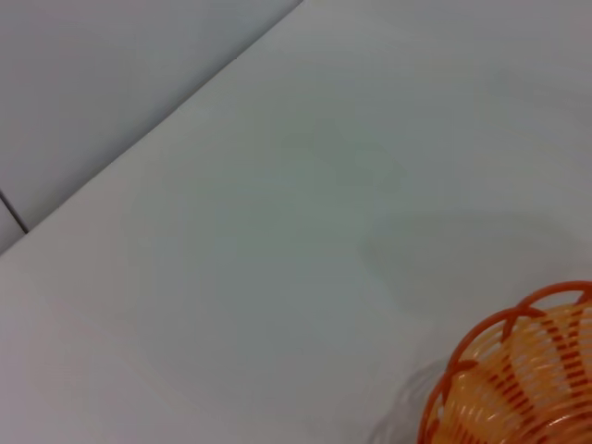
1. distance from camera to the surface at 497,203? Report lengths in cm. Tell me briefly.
Around 30.5 cm.
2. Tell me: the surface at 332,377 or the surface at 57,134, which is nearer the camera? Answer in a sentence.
I'd say the surface at 332,377.
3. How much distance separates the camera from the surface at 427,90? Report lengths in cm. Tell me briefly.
Roughly 37.2 cm.
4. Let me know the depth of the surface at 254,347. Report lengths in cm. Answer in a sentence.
It's about 26.3 cm away.
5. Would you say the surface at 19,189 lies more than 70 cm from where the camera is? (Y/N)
N
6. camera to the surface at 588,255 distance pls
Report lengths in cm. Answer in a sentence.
That's 27.9 cm.
